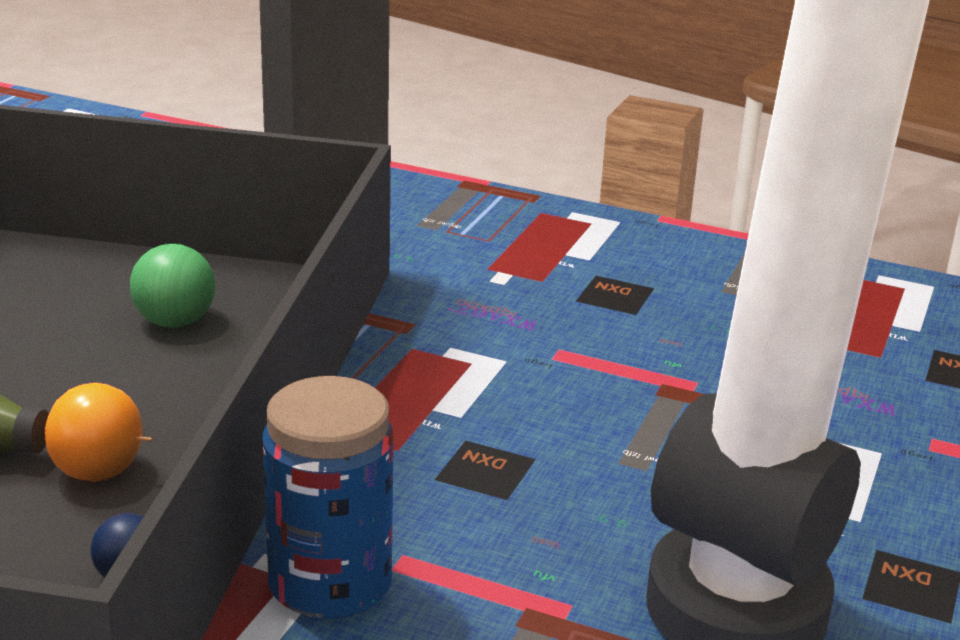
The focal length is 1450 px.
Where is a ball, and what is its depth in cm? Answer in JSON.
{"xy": [172, 285], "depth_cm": 111.9}
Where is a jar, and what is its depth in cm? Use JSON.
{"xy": [328, 496], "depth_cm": 81.4}
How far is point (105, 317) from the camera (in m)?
1.170
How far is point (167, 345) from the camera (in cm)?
113.4
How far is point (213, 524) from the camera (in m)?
0.840
